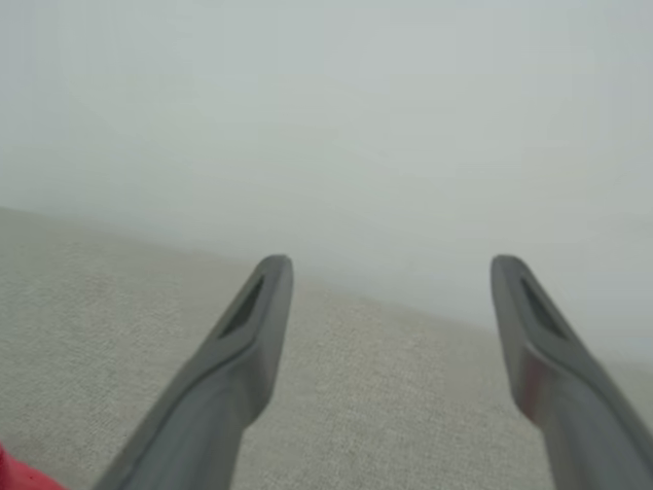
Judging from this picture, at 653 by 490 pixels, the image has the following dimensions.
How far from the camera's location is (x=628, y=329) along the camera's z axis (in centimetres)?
56.2

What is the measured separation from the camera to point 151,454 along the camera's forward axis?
68mm

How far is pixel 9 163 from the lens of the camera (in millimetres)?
901

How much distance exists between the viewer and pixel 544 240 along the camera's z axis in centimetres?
56.7

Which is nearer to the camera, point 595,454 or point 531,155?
point 595,454

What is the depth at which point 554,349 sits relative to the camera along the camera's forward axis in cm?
7.7

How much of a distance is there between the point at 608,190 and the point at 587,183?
0.91 inches

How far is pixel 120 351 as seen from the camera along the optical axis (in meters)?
0.39

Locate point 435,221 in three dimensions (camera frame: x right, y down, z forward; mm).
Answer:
(136, -30, 615)

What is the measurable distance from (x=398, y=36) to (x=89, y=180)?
0.55 meters

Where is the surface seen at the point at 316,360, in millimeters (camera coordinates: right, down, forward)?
(-7, 87, 383)

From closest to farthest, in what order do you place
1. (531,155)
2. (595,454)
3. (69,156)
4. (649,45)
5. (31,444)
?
(595,454), (31,444), (649,45), (531,155), (69,156)

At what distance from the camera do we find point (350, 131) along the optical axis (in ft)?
2.02

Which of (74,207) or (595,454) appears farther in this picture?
(74,207)

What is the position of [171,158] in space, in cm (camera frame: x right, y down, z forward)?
(-21.9, -12.5, 74.6)

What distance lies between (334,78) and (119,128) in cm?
35.3

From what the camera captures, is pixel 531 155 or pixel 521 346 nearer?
pixel 521 346

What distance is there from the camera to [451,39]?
0.53 metres

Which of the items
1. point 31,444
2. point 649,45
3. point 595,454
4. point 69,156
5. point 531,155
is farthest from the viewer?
point 69,156

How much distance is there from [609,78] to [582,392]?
0.52 m

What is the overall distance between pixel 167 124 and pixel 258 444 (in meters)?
0.54

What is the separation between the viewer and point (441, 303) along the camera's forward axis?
0.65m
